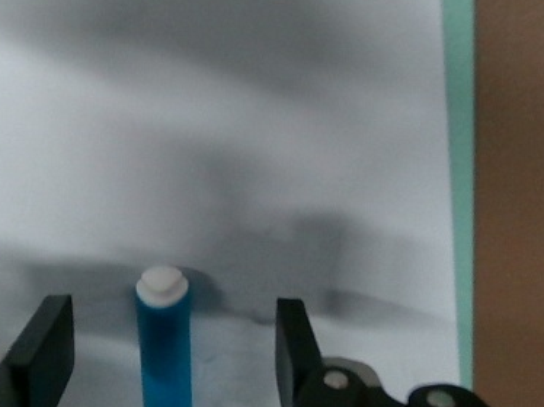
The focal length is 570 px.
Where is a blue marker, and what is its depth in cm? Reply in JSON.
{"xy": [163, 298], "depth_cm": 16.1}
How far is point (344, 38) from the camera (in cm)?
14.5
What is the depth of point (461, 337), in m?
0.175
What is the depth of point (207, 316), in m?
0.175
